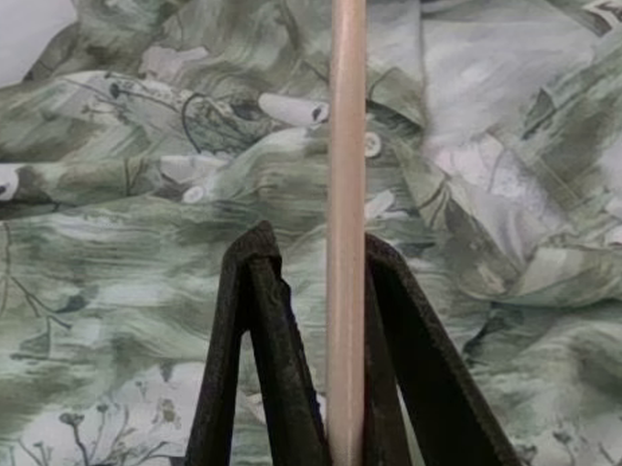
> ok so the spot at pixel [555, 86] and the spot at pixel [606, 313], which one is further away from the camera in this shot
The spot at pixel [555, 86].
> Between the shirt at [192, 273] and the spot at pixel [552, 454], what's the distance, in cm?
20.0cm.
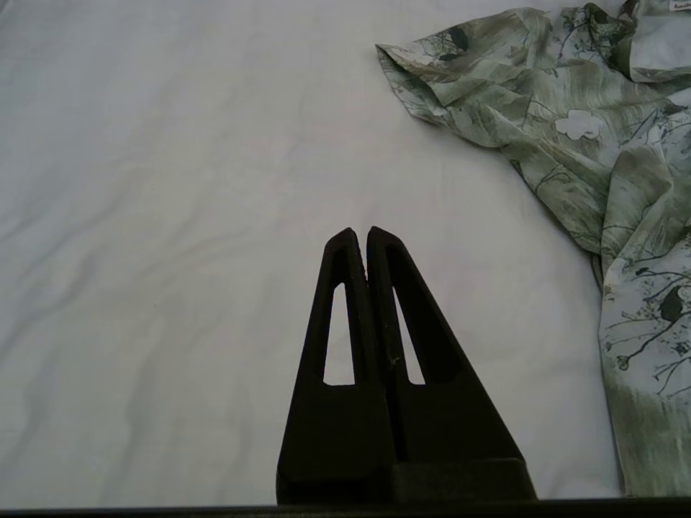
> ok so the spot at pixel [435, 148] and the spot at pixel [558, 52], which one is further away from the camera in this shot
The spot at pixel [558, 52].
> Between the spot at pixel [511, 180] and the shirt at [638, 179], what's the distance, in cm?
9.0cm.
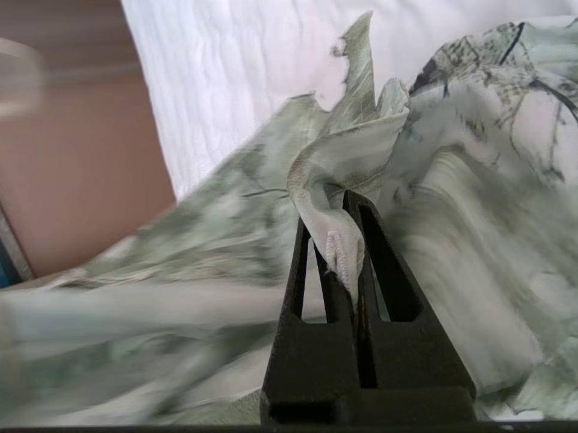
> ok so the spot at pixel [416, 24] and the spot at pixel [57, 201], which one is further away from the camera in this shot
The spot at pixel [57, 201].
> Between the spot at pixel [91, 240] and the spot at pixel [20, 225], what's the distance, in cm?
24.1cm.
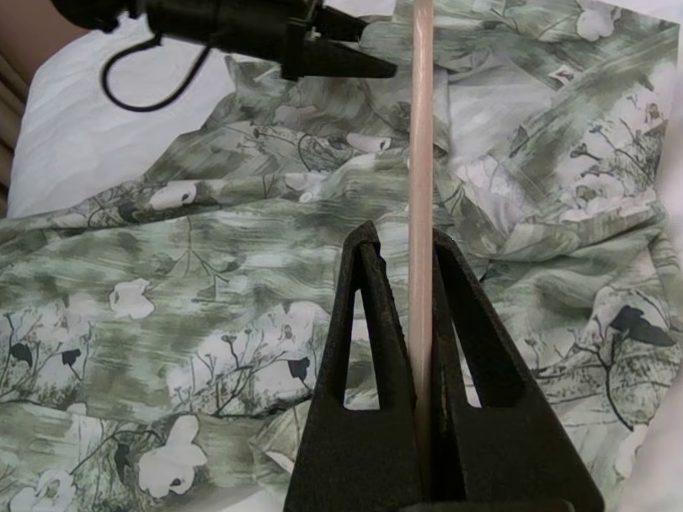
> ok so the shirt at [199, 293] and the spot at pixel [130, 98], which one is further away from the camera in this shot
The spot at pixel [130, 98].
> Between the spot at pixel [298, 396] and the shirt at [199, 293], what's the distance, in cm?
15.4cm.
